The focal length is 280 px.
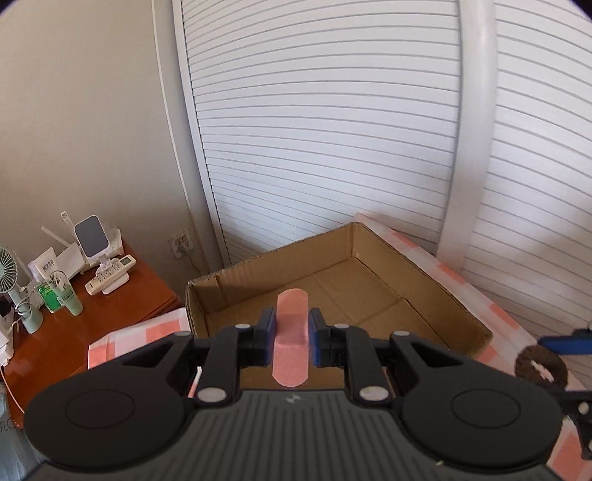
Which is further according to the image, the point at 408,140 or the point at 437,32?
the point at 408,140

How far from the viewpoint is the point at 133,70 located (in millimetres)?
572

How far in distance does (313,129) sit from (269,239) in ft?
1.234

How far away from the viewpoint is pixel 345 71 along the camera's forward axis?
1.310 feet

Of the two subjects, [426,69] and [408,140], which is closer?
[426,69]

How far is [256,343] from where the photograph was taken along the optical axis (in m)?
0.101

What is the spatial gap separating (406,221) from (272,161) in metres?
0.340

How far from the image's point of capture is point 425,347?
0.267 feet

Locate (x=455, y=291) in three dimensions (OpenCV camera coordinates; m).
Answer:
(0.239, 0.063, 0.352)

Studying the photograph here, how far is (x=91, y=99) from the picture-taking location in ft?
1.701

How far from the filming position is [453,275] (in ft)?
1.247

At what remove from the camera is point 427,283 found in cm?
28.6

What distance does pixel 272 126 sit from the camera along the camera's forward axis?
57.7 cm

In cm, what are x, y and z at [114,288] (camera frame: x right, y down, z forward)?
(-38.3, 8.6, 49.9)

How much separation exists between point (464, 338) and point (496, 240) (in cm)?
19.9

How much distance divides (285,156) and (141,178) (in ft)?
1.545

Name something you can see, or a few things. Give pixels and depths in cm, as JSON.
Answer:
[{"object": "pink adhesive bandage", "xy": [291, 340], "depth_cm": 13.3}]

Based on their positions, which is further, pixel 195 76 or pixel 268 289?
pixel 195 76
